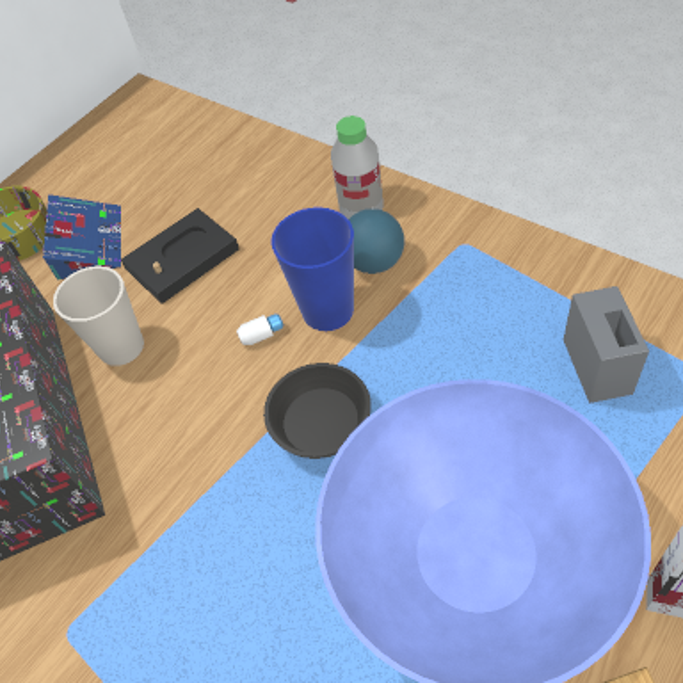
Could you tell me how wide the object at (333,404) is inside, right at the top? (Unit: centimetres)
9
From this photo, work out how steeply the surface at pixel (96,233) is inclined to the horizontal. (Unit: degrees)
27
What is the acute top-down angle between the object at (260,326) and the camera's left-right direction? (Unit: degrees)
24
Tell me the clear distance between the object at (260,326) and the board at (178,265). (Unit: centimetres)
10
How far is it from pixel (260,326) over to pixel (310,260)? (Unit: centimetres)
8
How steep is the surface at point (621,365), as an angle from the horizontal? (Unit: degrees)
89
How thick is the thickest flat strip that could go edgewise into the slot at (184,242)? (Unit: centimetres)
3
